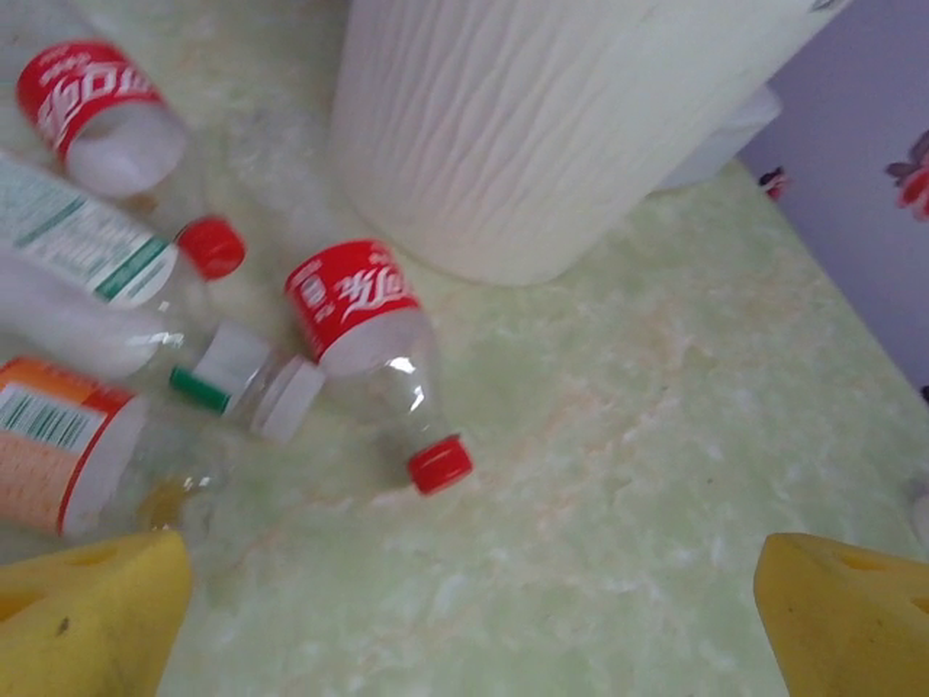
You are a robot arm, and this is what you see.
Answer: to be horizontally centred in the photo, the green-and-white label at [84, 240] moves right.
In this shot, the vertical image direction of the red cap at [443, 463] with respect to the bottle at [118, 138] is down.
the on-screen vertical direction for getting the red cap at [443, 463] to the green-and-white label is up
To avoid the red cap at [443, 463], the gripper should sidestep right.
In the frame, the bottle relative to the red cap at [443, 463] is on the left.
